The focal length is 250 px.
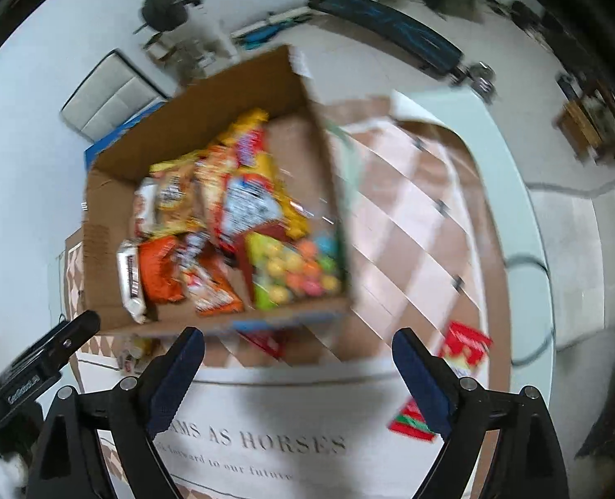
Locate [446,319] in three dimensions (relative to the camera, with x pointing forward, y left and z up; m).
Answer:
(0.245, -0.155, -0.076)

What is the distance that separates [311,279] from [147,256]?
23.7 cm

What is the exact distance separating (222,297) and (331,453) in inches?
10.23

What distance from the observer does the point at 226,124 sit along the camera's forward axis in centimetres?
30.4

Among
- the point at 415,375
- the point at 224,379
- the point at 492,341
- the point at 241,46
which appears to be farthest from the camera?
the point at 241,46

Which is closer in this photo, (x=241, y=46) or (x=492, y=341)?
(x=492, y=341)

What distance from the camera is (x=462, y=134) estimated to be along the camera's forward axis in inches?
10.68

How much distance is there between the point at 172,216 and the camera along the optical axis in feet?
1.027

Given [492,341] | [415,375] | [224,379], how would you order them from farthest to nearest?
[224,379] → [492,341] → [415,375]

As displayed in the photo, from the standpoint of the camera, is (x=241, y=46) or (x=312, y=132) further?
(x=241, y=46)

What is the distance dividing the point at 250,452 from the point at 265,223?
0.352m

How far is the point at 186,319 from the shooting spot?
0.297m

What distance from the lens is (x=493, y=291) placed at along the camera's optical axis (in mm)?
234

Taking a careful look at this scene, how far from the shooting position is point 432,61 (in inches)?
34.35

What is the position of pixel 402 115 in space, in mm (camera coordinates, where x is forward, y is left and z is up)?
(269, -118, 168)

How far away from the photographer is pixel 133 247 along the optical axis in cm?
30.2

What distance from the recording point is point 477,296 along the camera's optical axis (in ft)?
0.778

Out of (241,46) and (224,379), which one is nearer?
(224,379)

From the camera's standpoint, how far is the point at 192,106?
0.253 m

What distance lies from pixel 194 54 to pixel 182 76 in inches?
8.74

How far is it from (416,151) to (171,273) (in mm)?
350

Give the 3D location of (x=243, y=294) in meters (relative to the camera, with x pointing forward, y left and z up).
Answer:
(0.289, 0.075, -0.053)

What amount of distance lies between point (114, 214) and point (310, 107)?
345 mm
